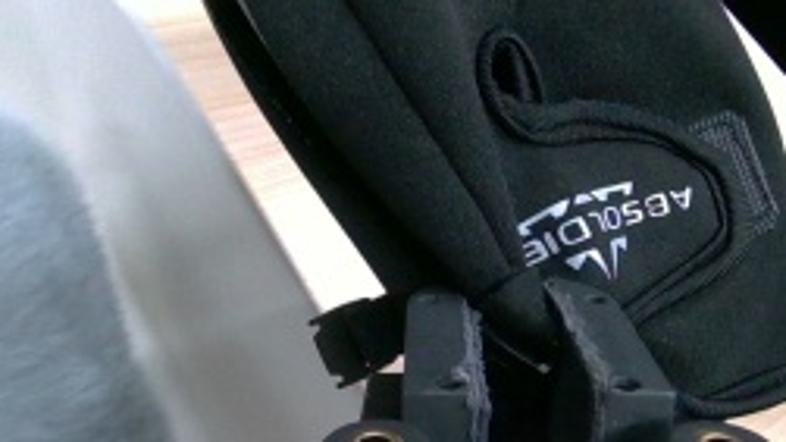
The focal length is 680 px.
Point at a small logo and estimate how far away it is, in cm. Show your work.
Position in the image: (574, 233)
Endpoints: (600, 190), (618, 273)
Size in pixels = √((618 - 600)² + (273 - 190)²) = 85 px
Actual size ≈ 1.5 cm
Depth = focal length × actual size / size in pixels = 680 × 1.5 / 85 = 12.0 cm
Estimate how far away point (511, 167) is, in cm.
11.4
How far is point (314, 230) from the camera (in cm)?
29.4
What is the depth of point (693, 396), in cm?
13.3
